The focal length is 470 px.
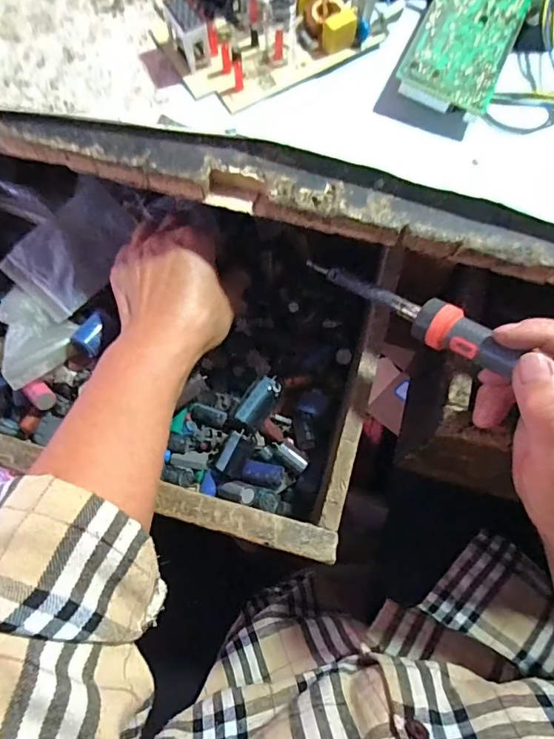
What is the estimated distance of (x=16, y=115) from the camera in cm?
29.4

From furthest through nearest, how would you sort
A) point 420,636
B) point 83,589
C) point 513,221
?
point 420,636
point 513,221
point 83,589

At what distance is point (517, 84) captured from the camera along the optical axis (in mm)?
323

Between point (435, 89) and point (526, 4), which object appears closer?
point (435, 89)

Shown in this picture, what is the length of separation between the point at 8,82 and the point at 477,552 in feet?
1.772

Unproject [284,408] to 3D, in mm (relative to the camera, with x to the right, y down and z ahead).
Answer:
(5, 33, 388)

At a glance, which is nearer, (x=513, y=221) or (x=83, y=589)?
(x=83, y=589)

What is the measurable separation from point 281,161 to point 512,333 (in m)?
0.162

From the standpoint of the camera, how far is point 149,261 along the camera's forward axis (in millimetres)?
322

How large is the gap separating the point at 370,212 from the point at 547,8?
17.1 centimetres

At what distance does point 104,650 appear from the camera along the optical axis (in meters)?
0.221

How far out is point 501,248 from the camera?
0.902ft

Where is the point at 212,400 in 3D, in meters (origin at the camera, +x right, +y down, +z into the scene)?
(-0.052, 0.026, 0.374)

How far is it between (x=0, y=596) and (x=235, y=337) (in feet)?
0.809

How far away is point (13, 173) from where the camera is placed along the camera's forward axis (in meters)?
0.410

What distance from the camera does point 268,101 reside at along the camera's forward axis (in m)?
0.299

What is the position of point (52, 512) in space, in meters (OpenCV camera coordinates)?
(-0.107, 0.068, 0.216)

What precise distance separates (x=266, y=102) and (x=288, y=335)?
167 mm

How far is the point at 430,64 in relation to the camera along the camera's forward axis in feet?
0.944

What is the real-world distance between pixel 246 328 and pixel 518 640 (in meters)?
0.369

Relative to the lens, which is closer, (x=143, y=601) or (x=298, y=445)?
(x=143, y=601)

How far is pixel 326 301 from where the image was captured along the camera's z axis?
0.405 metres

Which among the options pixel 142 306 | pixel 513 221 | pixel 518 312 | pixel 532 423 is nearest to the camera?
pixel 532 423
